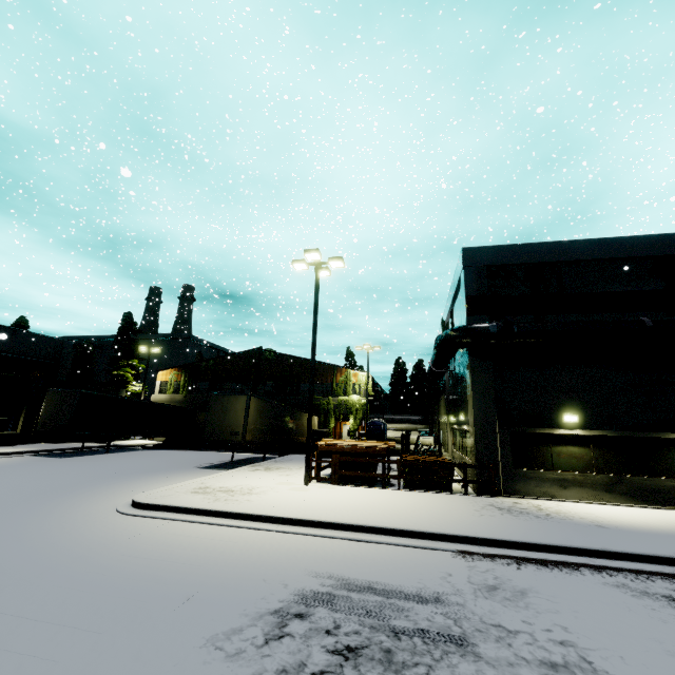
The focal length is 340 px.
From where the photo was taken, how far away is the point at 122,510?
9867 millimetres

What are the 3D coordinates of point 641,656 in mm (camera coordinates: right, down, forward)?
(3962, 4154, 4395)

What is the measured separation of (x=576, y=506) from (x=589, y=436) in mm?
3371

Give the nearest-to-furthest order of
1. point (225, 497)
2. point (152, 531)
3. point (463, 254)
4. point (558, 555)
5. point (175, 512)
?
point (558, 555) → point (152, 531) → point (175, 512) → point (225, 497) → point (463, 254)

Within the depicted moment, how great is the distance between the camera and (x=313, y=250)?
48.6 ft

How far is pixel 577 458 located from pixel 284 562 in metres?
12.6

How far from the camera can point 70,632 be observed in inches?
175

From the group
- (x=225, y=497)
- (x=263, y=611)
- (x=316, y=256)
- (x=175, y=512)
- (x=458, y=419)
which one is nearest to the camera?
(x=263, y=611)

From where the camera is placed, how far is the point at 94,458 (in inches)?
840

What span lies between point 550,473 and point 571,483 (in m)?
0.79

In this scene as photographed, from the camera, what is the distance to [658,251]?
1441 centimetres

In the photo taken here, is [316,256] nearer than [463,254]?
Yes

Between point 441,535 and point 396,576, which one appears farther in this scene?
point 441,535

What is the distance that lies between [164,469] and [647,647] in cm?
1906

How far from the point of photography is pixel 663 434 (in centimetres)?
1305

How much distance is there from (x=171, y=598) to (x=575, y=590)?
23.1ft

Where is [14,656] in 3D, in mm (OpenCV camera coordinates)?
(-3820, 3770, 3988)

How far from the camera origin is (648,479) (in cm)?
1281

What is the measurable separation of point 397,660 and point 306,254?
13418 mm

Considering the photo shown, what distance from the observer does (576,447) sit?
44.8 ft

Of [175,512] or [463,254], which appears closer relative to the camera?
[175,512]

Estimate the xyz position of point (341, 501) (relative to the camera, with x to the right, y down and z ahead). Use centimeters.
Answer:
(12, 541, 1113)

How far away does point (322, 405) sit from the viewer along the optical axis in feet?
110
